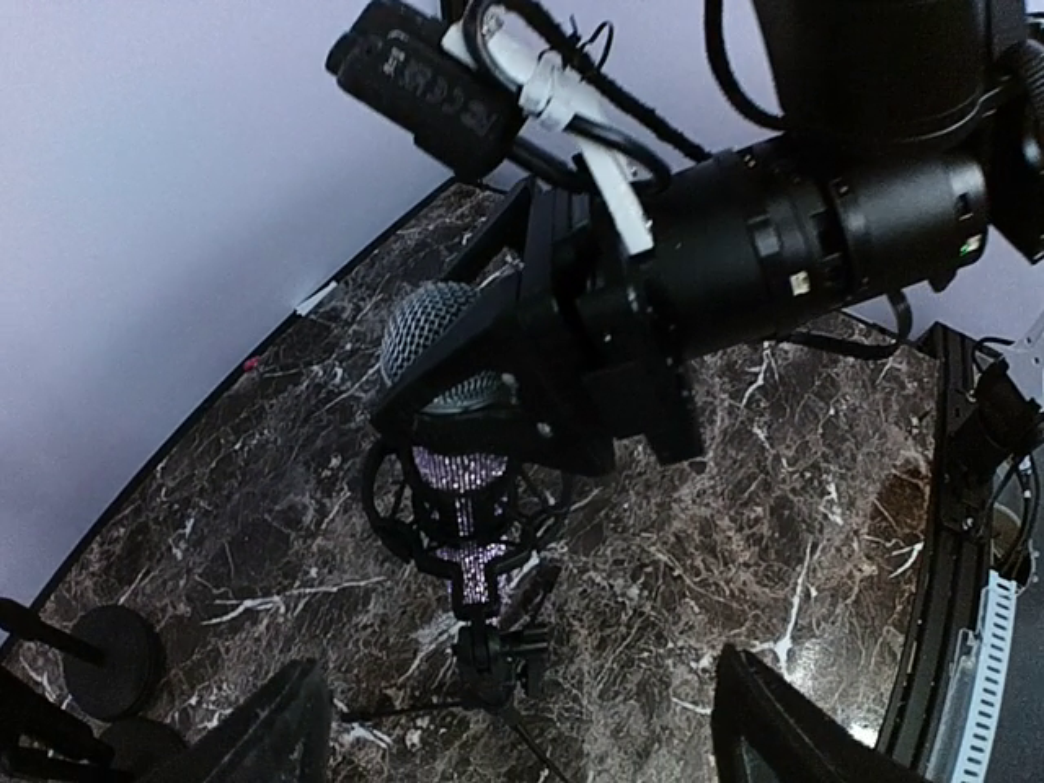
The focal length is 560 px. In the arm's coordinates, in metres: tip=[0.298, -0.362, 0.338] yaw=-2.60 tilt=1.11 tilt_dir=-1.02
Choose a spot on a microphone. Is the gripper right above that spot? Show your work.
Microphone: at (477, 517)
Going straight down, the gripper lands at: (528, 759)
Error right in the picture ≈ -0.019 m
Error up in the picture ≈ 0.090 m
Picture right, in the arm's axes = (cos(yaw), sin(yaw)) = (cos(-2.60), sin(-2.60)) = (-0.857, -0.516)
Picture up, in the arm's axes = (-sin(yaw), cos(yaw)) = (0.516, -0.857)
Move = error right × picture right + error up × picture up = -0.019 × (-0.857, -0.516) + 0.090 × (0.516, -0.857) = (0.063, -0.067) m
New position = tip + move = (0.298, -0.362) + (0.063, -0.067) = (0.361, -0.429) m
Distance to move = √(0.063² + (-0.067)²) = 0.092 m
Lined up (within 0.02 m)? 0.092 ≥ 0.02, so no
